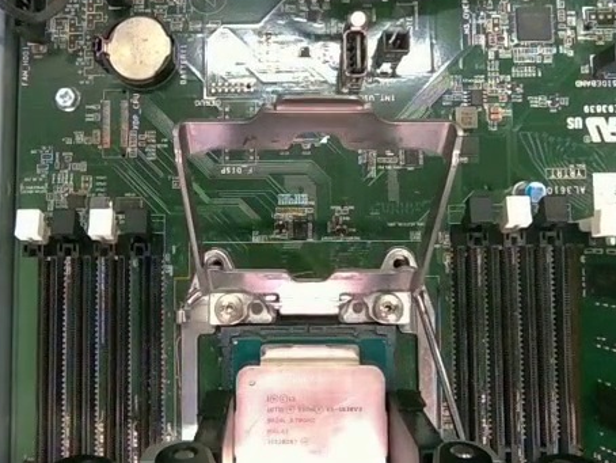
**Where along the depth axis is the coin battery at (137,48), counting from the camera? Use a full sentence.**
As far as I can tell, the coin battery at (137,48) is 0.157 m from the camera.

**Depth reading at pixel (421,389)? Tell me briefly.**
From the lens, pixel (421,389) is about 0.163 m away.

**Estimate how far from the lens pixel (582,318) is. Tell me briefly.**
The camera is separated from pixel (582,318) by 0.157 m.

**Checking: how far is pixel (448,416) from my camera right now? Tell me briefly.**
Pixel (448,416) lies at roughly 0.164 m from the camera.

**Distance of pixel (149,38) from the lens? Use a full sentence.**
As far as I can tell, pixel (149,38) is 0.158 m from the camera.

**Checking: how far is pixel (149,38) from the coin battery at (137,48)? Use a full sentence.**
The direct distance between pixel (149,38) and the coin battery at (137,48) works out to 0.005 m.

